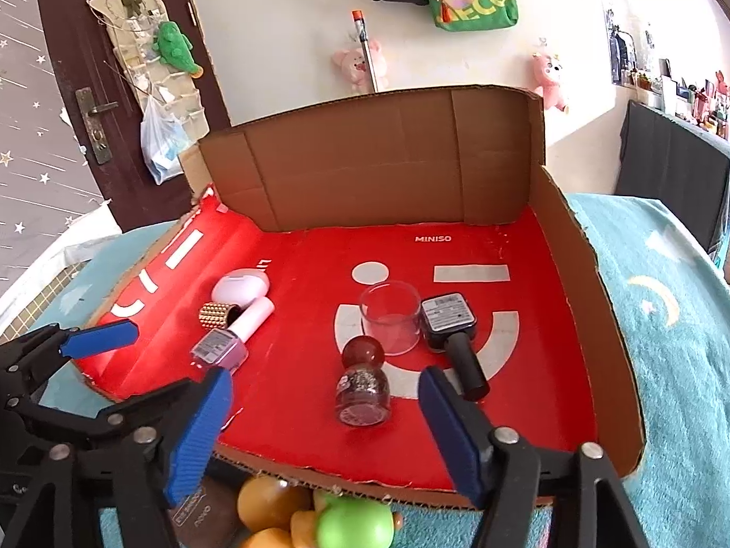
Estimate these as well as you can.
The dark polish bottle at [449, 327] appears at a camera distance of 7.4 in.
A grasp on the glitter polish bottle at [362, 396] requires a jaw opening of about 1.1 in.
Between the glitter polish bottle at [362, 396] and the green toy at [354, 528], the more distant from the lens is the glitter polish bottle.
